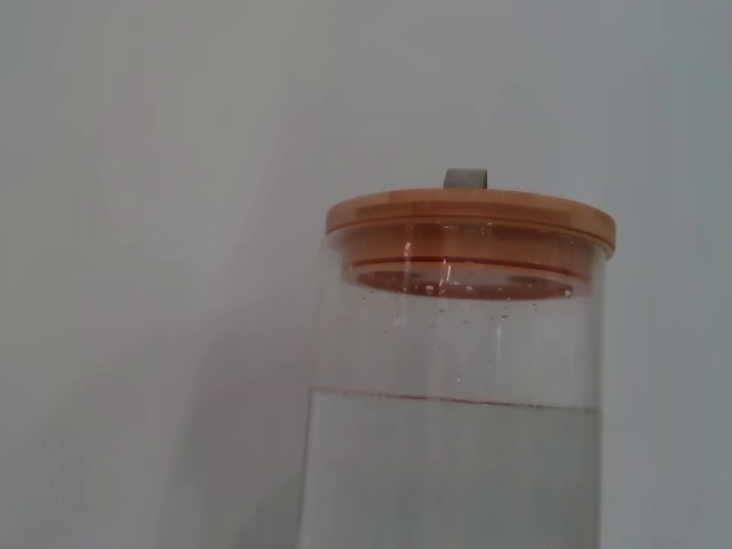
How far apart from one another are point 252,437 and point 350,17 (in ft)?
0.957

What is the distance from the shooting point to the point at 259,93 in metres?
0.464

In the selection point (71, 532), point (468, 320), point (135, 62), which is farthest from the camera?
point (135, 62)

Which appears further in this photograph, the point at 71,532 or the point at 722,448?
the point at 722,448

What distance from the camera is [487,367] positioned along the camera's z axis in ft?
0.977

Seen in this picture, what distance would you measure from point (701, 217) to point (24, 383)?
1.506 feet

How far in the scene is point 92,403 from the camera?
0.405m

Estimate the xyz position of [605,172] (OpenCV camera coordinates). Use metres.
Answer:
(0.175, -0.075, 0.498)

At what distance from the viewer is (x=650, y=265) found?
490 mm

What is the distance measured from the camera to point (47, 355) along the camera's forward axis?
1.330ft

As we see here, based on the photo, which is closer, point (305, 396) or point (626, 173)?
point (305, 396)

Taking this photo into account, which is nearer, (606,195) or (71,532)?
(71,532)

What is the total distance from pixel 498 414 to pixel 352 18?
0.314m

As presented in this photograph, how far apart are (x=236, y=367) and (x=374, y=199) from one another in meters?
0.165

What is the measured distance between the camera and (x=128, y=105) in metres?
0.445

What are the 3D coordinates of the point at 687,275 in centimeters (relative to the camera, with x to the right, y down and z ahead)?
(23.1, -0.2, 49.4)

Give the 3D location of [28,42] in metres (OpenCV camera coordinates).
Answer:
(-0.207, -0.147, 0.441)

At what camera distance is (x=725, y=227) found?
0.506 m

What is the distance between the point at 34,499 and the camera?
1.276ft

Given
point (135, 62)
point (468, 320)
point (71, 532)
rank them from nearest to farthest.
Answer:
point (468, 320)
point (71, 532)
point (135, 62)

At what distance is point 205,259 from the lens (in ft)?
1.426

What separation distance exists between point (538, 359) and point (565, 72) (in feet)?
0.930

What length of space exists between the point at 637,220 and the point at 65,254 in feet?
1.245
